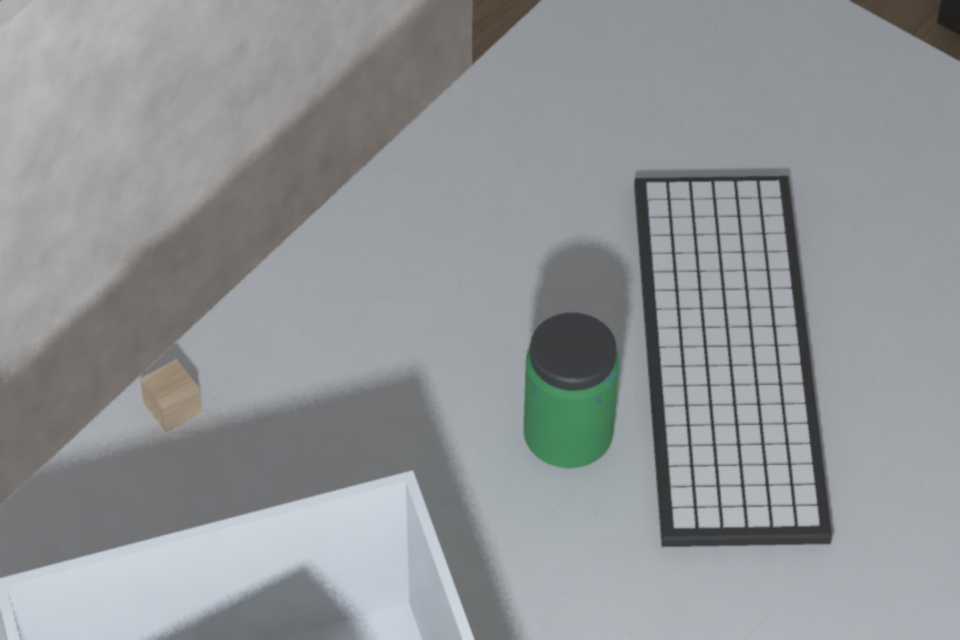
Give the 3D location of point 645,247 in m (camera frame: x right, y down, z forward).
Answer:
(0.136, -0.060, 2.219)

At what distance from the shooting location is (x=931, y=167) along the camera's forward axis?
7.514 feet

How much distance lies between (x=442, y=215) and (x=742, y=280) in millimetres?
259

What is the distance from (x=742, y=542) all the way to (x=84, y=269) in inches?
28.35

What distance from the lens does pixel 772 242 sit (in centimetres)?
221.9

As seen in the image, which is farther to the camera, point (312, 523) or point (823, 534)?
point (823, 534)

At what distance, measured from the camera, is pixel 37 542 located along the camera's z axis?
6.764ft

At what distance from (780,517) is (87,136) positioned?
70.8cm

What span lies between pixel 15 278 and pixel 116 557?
57.0 centimetres

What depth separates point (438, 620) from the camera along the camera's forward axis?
1.905m

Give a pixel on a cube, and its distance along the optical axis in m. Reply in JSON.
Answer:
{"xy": [171, 395], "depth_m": 2.103}

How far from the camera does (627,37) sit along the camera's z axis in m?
2.377

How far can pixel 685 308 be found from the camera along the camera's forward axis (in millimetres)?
2182

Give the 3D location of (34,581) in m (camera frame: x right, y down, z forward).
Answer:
(-0.306, 0.179, 1.848)

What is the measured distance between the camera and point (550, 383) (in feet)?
6.626

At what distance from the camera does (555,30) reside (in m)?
2.381

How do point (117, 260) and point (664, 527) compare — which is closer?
point (664, 527)
